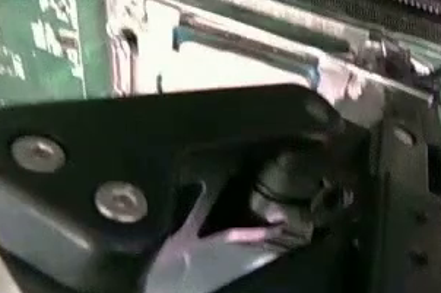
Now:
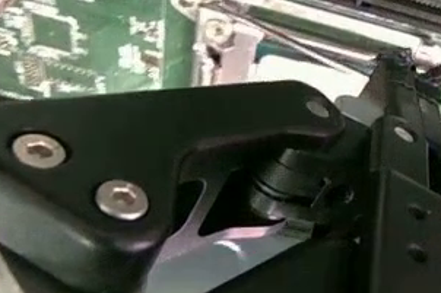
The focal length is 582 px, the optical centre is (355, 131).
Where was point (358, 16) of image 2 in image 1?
[290, 2]
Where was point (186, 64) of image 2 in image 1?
[104, 48]
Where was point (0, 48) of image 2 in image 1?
out of view
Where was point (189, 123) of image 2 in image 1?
on the gripper
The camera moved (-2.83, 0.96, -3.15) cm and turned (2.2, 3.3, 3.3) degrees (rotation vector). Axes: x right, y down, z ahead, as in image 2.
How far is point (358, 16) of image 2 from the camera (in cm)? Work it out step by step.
In image 1: (290, 2)
Lens distortion: small
With the camera's turn undone = (290, 2) rotated by (-2.2, -3.3, -3.3) degrees = (250, 29)
Parallax in x = 250 - 358 = -108 px
Pixels from centre = 250 - 355 = -105 px
Depth = (focal length * move right - pixels from centre * move ahead) / parallax = (582 * (-2.83) - (-105) * (-3.15)) / (-108) = (-1647.06 - 330.75) / (-108) = -1977.81 / (-108) = 18.3 cm
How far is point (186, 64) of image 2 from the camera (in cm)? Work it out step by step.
In image 1: (104, 48)
Lens distortion: small
With the camera's turn undone = (104, 48) rotated by (-2.2, -3.3, -3.3) degrees = (61, 85)
Parallax in x = 61 - 186 = -125 px
Pixels from centre = 61 - 355 = -294 px
Depth = (focal length * move right - pixels from centre * move ahead) / parallax = (582 * (-2.83) - (-294) * (-3.15)) / (-125) = (-1647.06 - 926.1) / (-125) = -2573.16 / (-125) = 20.6 cm
